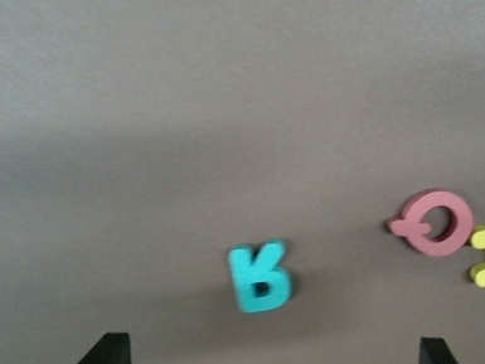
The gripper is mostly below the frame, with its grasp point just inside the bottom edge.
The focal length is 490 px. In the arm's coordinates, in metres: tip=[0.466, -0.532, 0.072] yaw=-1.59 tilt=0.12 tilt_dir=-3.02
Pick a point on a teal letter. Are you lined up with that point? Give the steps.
Teal letter: at (261, 276)
Spot straight below the gripper: (282, 275)
Offset right in the picture ≈ -0.010 m
Offset up in the picture ≈ 0.000 m
Picture right, in the arm's axes = (cos(yaw), sin(yaw)) = (cos(-1.59), sin(-1.59)) = (-0.019, -1.000)
Picture up, in the arm's axes = (-sin(yaw), cos(yaw)) = (1.000, -0.019)
Move = offset right * picture right + offset up * picture up = -0.010 * (-0.019, -1.000) + 0.000 * (1.000, -0.019) = (0.000, 0.010) m
Goal = tip + move = (0.466, -0.532) + (0.000, 0.010) = (0.466, -0.522) m
Length of the move = sqrt(0.000^2 + 0.010^2) = 0.010 m
Lined up (within 0.02 m)? 0.010 < 0.02, so yes
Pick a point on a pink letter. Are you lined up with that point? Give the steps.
Pink letter: at (433, 223)
Spot straight below the gripper: (282, 275)
Offset right in the picture ≈ 0.074 m
Offset up in the picture ≈ 0.022 m
Picture right, in the arm's axes = (cos(yaw), sin(yaw)) = (cos(-1.59), sin(-1.59)) = (-0.019, -1.000)
Picture up, in the arm's axes = (-sin(yaw), cos(yaw)) = (1.000, -0.019)
Move = offset right * picture right + offset up * picture up = 0.074 * (-0.019, -1.000) + 0.022 * (1.000, -0.019) = (0.021, -0.074) m
Goal = tip + move = (0.466, -0.532) + (0.021, -0.074) = (0.487, -0.606) m
Length of the move = sqrt(0.021^2 + (-0.074)^2) = 0.077 m
Lined up (within 0.02 m)? 0.077 >= 0.02, so no
